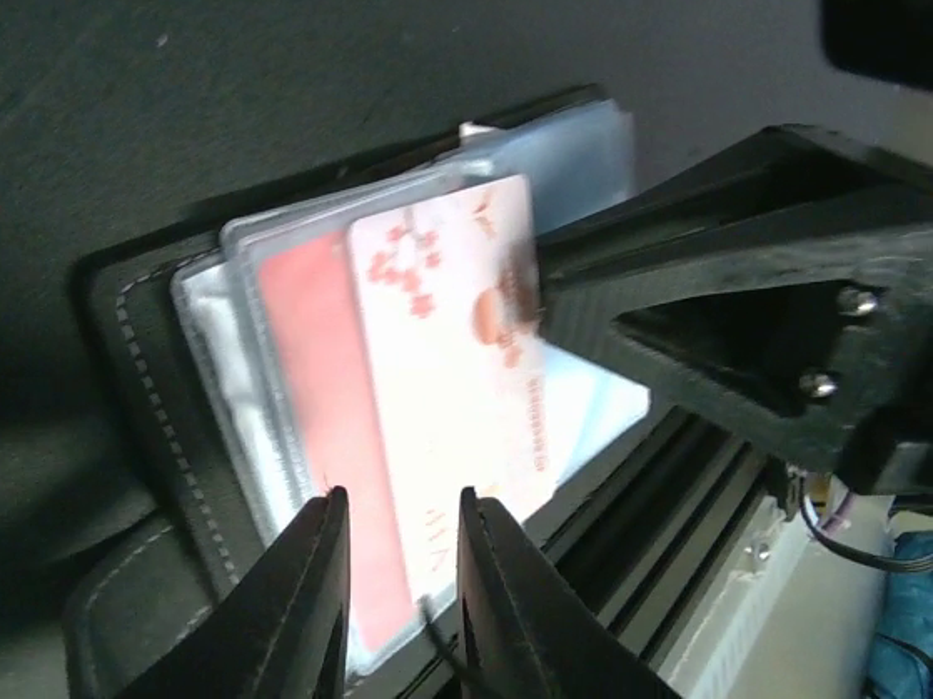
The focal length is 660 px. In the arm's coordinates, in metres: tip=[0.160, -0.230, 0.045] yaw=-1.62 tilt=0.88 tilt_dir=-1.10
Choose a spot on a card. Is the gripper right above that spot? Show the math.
Card: pixel (444, 266)
Going straight down, the gripper lands at: (291, 486)
Error right in the image ≈ 0.035 m
Error up in the image ≈ 0.039 m
Image right, in the arm's axes = (cos(yaw), sin(yaw)) = (cos(-1.62), sin(-1.62)) = (-0.049, -0.999)
Image up, in the arm's axes = (-sin(yaw), cos(yaw)) = (0.999, -0.049)
Move = error right × image right + error up × image up = 0.035 × (-0.049, -0.999) + 0.039 × (0.999, -0.049) = (0.037, -0.037) m
Target = tip + move = (0.160, -0.230) + (0.037, -0.037) = (0.197, -0.267) m
Distance to move = √(0.037² + (-0.037)²) = 0.052 m
Lined up (within 0.02 m)? 0.052 ≥ 0.02, so no
